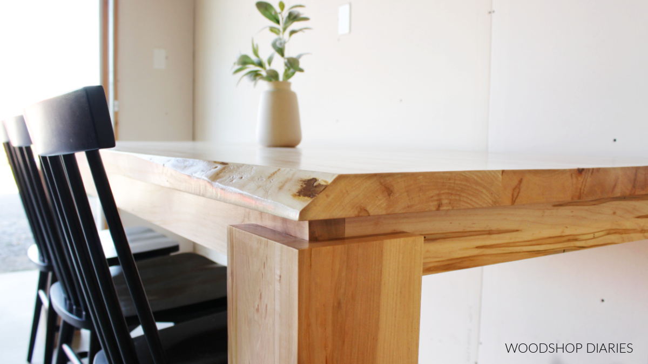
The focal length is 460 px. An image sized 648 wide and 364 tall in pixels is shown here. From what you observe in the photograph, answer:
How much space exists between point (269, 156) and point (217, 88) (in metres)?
2.11

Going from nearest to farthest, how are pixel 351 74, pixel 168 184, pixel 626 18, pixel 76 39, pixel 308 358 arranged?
pixel 308 358 < pixel 168 184 < pixel 626 18 < pixel 351 74 < pixel 76 39

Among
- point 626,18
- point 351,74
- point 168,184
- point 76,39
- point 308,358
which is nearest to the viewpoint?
point 308,358

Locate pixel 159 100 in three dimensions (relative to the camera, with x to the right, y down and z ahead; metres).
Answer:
(-1.00, -0.50, 2.80)

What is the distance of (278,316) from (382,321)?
89 mm

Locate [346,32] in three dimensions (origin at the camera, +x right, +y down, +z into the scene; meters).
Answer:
(0.08, -0.56, 1.72)

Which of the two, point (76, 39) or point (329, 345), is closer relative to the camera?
point (329, 345)

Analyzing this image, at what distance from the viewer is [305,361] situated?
358 mm

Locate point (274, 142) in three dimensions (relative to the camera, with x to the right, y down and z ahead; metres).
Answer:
(-0.15, -0.12, 1.36)

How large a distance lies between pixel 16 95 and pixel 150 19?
33.7 inches

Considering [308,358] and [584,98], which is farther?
[584,98]

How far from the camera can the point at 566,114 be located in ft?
3.51

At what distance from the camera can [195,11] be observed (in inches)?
113

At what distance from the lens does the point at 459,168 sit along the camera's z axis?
0.46 metres

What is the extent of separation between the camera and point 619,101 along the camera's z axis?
968mm

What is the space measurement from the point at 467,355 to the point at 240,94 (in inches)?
66.8

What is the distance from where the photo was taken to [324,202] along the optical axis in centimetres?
34

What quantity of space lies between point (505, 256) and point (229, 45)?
227 centimetres

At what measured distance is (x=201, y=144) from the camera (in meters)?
1.34

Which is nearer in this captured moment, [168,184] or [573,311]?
[168,184]

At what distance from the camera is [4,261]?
280 centimetres

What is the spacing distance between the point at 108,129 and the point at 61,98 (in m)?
0.08

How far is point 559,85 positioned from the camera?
3.55 ft
